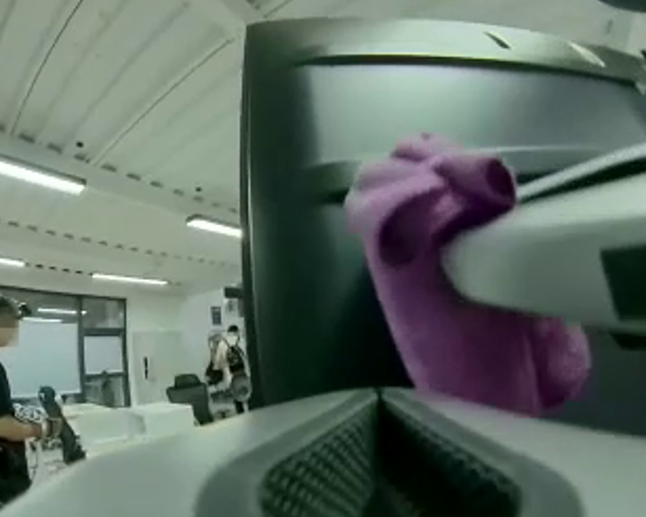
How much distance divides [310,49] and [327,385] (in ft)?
0.917

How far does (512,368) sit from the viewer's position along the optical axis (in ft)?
0.347

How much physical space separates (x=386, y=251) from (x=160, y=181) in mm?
3133

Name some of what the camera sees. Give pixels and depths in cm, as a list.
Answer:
- cloth (451, 339): 11.4 cm

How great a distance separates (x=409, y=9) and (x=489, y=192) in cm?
184.4

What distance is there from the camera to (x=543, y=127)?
0.226 m

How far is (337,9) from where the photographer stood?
53.15 inches

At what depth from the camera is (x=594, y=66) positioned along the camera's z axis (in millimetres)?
268

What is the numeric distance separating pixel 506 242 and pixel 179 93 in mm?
2243

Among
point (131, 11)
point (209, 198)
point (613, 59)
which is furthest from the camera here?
point (209, 198)

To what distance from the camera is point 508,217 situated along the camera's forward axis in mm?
87

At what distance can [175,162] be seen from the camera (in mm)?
2533

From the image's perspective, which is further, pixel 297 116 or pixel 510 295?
pixel 297 116

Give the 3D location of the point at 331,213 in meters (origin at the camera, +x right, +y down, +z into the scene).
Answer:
(0.005, -0.029, 0.206)

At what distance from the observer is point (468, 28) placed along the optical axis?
30.1cm

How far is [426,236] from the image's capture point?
10.6 cm

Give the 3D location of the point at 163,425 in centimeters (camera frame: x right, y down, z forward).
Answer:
(-104.9, 108.3, 188.3)

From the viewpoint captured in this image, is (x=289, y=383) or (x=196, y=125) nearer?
(x=289, y=383)
